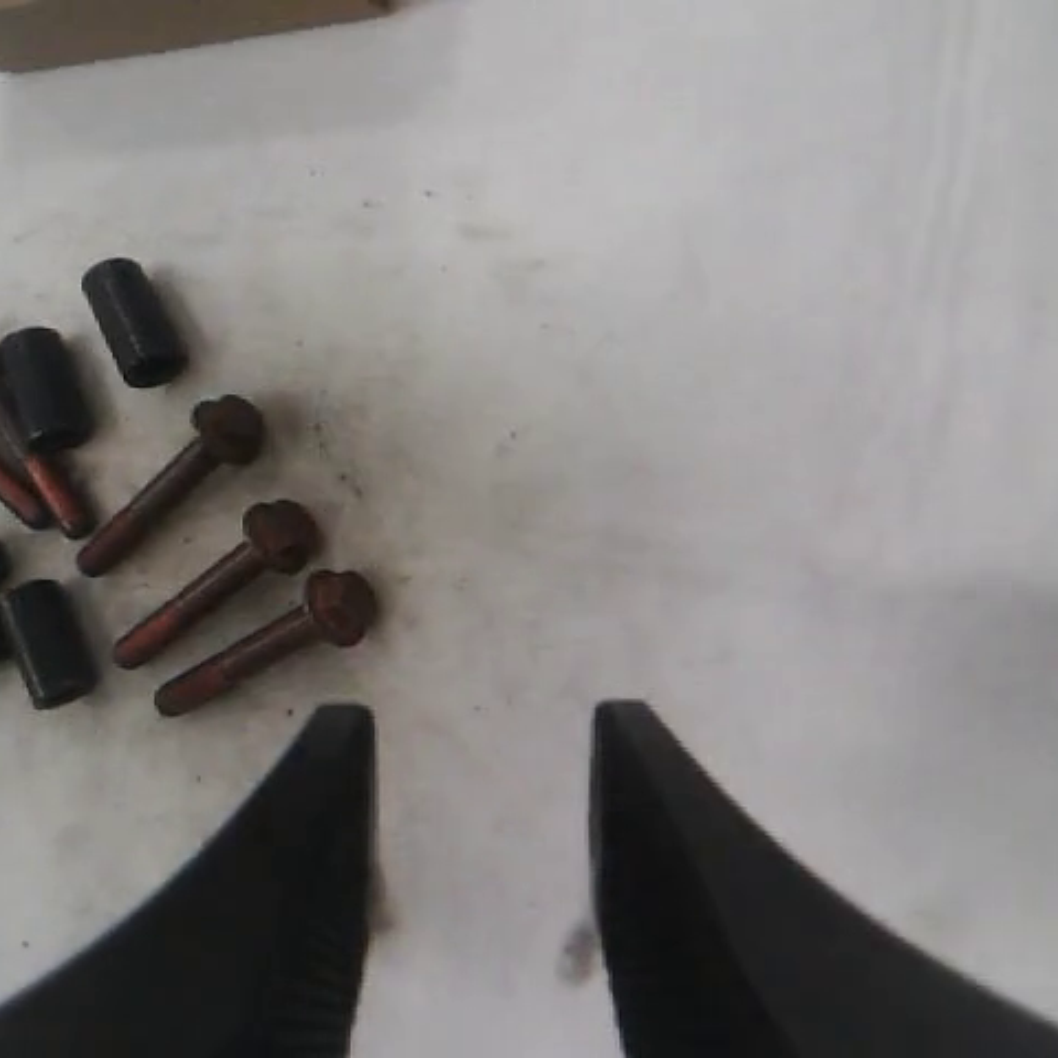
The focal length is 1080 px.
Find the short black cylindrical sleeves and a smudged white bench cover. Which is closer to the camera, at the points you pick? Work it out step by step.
Short black cylindrical sleeves: at (135, 320), depth ≈ 30.2 cm
Smudged white bench cover: at (834, 331), depth ≈ 22.5 cm
Comparison: 22.5 < 30.2
Closer to the camera: smudged white bench cover
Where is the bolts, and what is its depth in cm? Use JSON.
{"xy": [208, 589], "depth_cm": 28.9}
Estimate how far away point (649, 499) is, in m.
0.242
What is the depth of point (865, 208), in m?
0.223
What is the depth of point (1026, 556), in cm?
20.5
